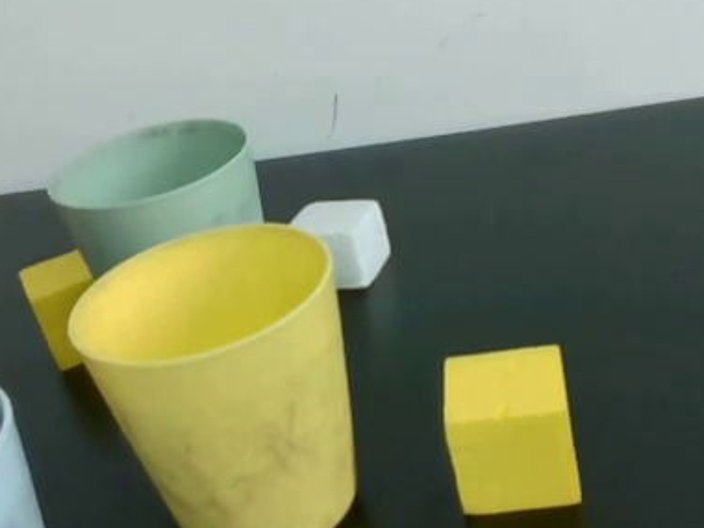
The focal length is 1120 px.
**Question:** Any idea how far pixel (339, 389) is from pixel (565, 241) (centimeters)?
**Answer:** 18.5 cm

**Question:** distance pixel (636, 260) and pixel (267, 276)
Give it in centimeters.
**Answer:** 17.6 cm

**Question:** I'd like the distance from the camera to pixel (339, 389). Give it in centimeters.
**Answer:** 33.1 cm

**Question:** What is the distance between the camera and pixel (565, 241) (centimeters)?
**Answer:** 48.2 cm

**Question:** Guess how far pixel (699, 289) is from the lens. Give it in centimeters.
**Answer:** 42.7 cm

